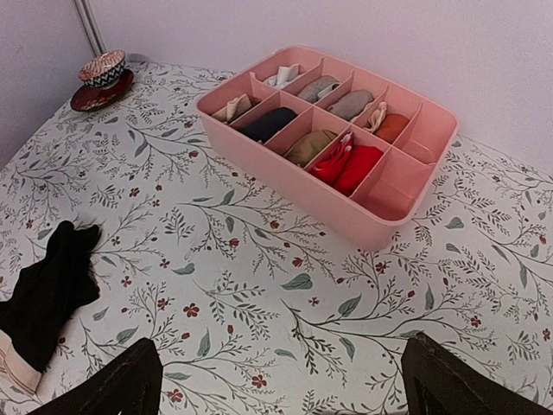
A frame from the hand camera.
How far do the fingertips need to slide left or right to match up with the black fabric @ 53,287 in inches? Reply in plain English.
From here, 10.5 inches left.

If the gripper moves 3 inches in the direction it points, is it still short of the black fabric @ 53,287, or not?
Yes

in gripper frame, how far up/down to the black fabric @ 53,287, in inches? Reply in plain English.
Go 4.6 inches down.

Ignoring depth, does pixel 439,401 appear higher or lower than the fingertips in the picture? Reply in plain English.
In the picture, pixel 439,401 appears lower than the fingertips.

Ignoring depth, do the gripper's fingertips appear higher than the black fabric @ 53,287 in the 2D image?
No.

